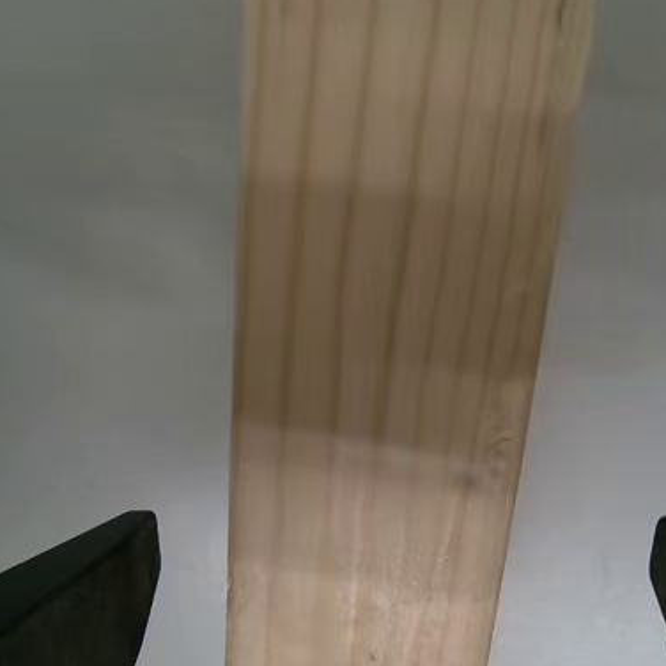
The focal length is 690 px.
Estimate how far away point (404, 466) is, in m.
0.084
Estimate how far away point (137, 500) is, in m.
0.164
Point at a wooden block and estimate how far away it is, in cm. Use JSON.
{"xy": [408, 114], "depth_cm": 7.3}
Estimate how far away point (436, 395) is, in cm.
8.1
